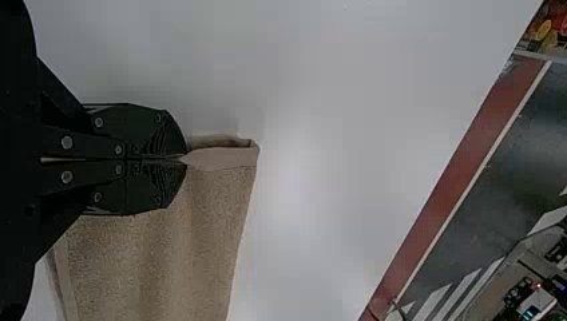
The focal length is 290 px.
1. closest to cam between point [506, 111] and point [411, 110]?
It's point [411, 110].
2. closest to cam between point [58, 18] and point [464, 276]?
It's point [58, 18].
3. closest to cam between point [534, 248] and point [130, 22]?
It's point [130, 22].
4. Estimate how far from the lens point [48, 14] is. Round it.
Roughly 15 cm.
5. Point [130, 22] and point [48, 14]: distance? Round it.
My estimate is 4 cm.
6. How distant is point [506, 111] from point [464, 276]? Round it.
Just about 322 cm.
